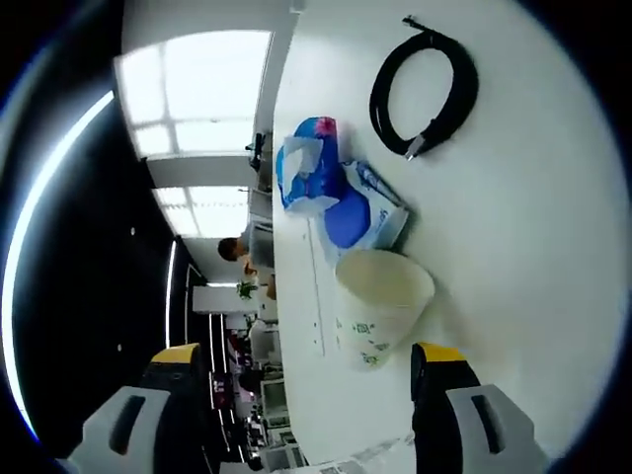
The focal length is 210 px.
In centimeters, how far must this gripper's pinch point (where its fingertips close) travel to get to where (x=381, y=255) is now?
7.8

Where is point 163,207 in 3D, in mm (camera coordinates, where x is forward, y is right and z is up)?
(3284, -3010, 800)

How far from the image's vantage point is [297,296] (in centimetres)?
55.0

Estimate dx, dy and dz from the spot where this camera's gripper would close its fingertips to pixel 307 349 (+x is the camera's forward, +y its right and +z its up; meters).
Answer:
(0.333, -0.015, -0.190)

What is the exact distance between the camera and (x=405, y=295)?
4.79 inches

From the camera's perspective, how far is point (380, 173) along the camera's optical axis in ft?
0.672

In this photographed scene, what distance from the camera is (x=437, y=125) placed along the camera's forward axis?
109mm

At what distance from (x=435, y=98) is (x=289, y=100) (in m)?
1.035

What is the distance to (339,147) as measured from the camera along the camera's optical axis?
30.9 cm

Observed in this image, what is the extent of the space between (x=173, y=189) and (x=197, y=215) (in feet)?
2.984

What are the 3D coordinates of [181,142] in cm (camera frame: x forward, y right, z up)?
(217.0, -185.1, 145.8)

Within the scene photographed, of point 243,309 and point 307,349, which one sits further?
point 243,309

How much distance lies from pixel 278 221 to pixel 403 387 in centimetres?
87.4

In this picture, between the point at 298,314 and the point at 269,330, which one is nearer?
the point at 298,314

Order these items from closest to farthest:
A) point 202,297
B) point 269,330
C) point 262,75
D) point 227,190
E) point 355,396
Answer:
1. point 355,396
2. point 262,75
3. point 269,330
4. point 227,190
5. point 202,297

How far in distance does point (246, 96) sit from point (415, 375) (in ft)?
8.629

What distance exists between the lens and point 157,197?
3.010 metres

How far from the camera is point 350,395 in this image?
24.3 centimetres

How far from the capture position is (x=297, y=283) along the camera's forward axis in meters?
0.553

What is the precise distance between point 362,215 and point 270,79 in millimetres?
2323

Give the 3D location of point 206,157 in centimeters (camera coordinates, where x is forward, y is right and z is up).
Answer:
(248.9, -154.7, 129.6)

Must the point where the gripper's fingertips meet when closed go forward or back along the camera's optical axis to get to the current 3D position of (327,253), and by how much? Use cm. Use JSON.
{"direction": "forward", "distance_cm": 16.9}

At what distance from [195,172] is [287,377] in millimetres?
3113

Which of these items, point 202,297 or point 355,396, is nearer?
point 355,396

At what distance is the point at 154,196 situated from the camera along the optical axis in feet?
9.668

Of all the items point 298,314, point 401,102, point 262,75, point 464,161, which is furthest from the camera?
point 262,75

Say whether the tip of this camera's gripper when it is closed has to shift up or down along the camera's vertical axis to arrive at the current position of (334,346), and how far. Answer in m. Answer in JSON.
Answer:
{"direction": "down", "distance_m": 0.107}
